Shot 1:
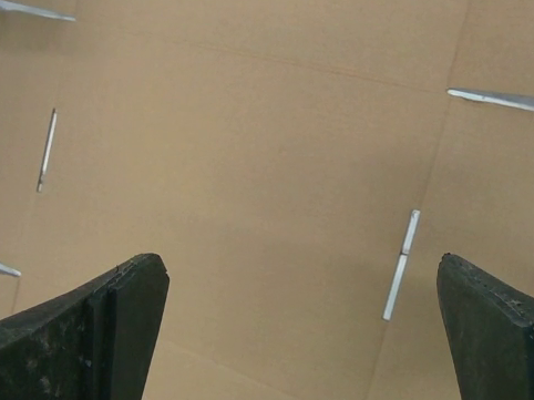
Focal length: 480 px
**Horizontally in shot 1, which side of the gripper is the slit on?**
left

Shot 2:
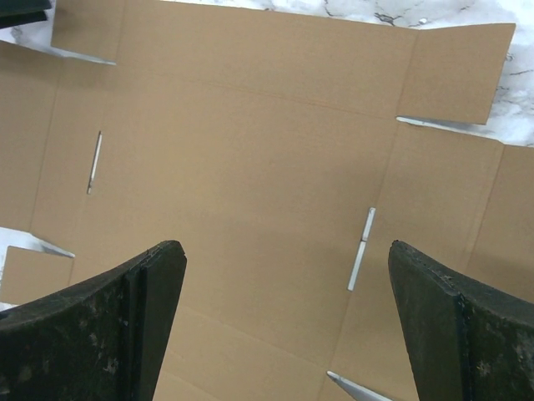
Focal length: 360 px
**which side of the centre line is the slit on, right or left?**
left

